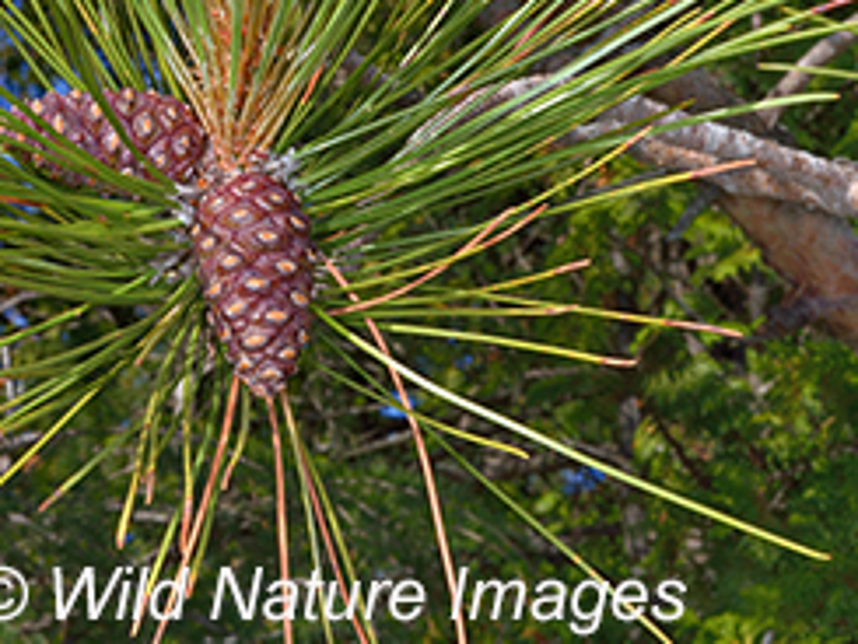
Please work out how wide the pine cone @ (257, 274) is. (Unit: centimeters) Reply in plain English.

The real-world width of the pine cone @ (257, 274) is close to 2.2cm.

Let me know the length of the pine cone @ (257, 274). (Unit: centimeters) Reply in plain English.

The real-world length of the pine cone @ (257, 274) comes to approximately 4.6cm.

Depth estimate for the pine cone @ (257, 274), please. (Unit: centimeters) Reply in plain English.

The range from the camera to the pine cone @ (257, 274) is 41.0cm.

